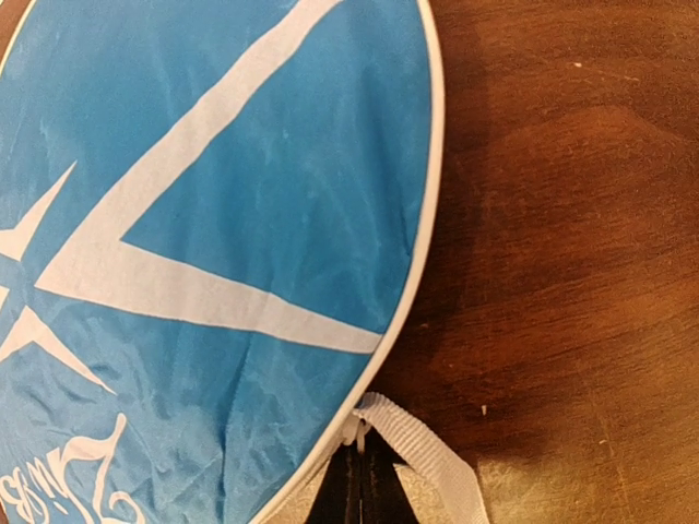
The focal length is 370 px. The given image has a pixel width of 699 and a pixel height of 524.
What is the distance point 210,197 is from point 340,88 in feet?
0.152

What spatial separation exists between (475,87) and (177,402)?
0.124 m

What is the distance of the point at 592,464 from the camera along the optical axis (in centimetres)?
8.0

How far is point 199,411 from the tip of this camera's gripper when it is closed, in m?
0.050

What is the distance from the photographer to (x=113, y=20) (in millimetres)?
103

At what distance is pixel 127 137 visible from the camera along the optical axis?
10.4 cm

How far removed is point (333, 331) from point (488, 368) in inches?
1.58

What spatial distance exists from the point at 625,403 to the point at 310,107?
0.381ft

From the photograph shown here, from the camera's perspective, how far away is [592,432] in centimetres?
8.0

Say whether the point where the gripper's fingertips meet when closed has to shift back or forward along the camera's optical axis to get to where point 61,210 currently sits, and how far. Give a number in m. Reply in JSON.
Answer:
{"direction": "forward", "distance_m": 0.019}

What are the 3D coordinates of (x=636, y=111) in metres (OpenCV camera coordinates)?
(0.073, -0.038, 0.071)

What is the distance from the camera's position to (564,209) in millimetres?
79

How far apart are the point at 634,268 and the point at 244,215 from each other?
103 mm

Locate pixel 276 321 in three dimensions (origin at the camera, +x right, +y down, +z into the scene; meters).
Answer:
(-0.020, 0.016, 0.095)

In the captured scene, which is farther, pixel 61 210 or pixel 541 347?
pixel 61 210

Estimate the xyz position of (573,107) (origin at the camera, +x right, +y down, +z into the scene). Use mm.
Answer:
(55, -38, 76)

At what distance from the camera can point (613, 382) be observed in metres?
0.077

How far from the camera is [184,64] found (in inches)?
3.87

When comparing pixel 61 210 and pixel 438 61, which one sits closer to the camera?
pixel 438 61

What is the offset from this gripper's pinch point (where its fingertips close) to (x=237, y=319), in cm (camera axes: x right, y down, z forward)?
(-3.4, -3.8, 0.6)

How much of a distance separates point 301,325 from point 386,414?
3.1cm

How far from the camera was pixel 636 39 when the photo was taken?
2.67 inches

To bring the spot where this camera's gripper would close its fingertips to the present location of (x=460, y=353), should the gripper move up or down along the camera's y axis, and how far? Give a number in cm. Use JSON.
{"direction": "up", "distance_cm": 3.1}

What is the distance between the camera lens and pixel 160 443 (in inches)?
4.05

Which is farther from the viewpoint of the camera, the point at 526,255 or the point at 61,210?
the point at 61,210
